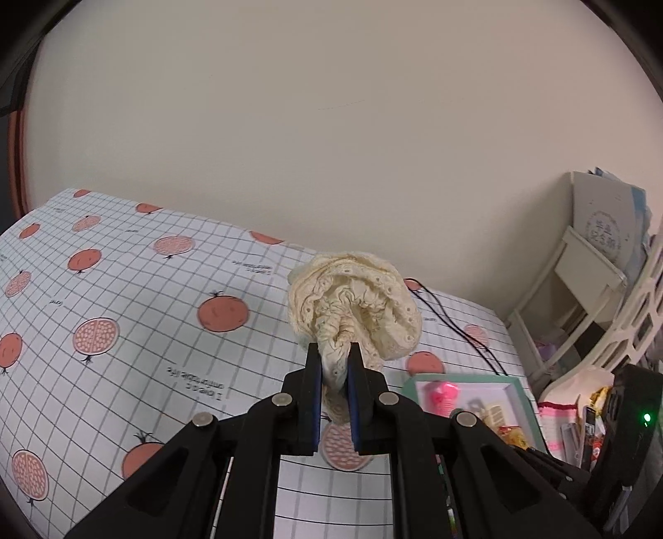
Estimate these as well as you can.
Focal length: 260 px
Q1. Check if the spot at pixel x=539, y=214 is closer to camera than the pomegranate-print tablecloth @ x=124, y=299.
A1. No

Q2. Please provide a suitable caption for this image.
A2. A black gripper is positioned at a bunched piece of pale cloth above a patterned table.

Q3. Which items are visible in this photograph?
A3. A cream fabric item, black gripper jaws, a printed tablecloth, a tray holding small items, dark cables and a white rack are visible.

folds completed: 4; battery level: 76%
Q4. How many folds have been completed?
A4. Four folds have been completed.

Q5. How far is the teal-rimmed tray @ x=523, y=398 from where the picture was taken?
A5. It's about 0.298 metres away.

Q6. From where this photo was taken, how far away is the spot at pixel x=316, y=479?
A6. Approximately 0.188 metres.

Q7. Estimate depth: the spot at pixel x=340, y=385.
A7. About 0.107 metres.

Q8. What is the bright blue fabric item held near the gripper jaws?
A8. The fabric is cream, not blue.

